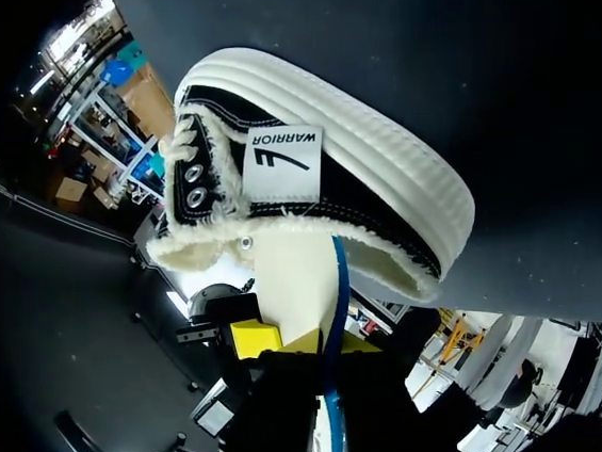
(1) Say which is more distant from the camera: the spot at column 358, row 73 or the spot at column 473, row 303.
A) the spot at column 358, row 73 B) the spot at column 473, row 303
Solution: B
(2) the depth at the spot at column 509, row 206?
A) 25 millimeters B) 66 millimeters C) 108 millimeters D) 40 millimeters
Solution: B
(3) Let me check the distance from the spot at column 358, row 73 to the spot at column 339, row 65. Give it in millimeters. No need to be exact.
Solution: 11 millimeters
